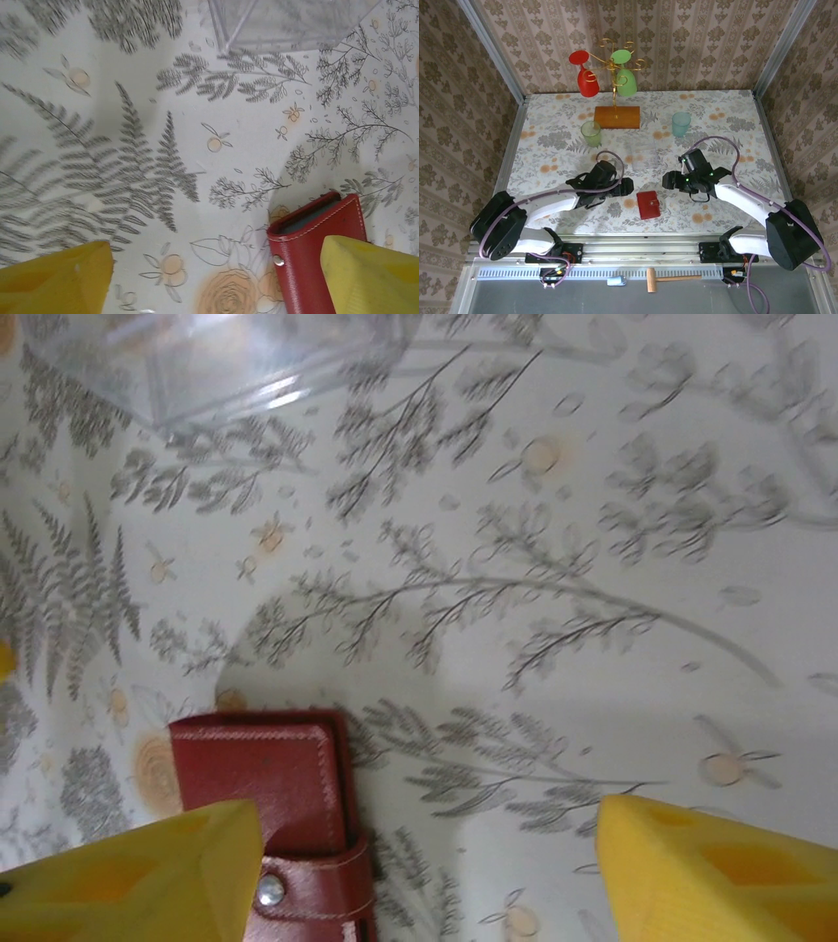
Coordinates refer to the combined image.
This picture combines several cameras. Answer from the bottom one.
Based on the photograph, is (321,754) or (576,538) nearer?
(576,538)

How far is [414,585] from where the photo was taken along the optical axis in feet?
0.508

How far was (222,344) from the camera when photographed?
7.02 inches

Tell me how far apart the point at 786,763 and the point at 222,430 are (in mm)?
199

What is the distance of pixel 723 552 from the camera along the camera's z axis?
0.117 metres

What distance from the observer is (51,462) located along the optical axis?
23.6 centimetres

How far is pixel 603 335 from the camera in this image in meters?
0.123

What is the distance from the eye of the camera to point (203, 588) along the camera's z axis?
198 millimetres

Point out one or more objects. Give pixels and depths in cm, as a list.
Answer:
- metal snap [272, 890]: 16.8 cm

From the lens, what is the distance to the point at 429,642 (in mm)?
155

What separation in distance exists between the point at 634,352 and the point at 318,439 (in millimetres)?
95

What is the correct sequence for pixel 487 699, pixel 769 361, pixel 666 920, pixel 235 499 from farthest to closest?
pixel 235 499 > pixel 487 699 > pixel 769 361 > pixel 666 920

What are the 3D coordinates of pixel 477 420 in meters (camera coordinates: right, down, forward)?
(0.015, -0.057, 0.140)

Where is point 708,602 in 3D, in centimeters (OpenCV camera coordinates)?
(6.7, -0.6, 11.9)

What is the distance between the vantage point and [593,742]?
0.135 meters

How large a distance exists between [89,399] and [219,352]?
81 mm

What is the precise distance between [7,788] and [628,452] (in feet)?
1.186

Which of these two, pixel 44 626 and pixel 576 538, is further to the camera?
pixel 44 626
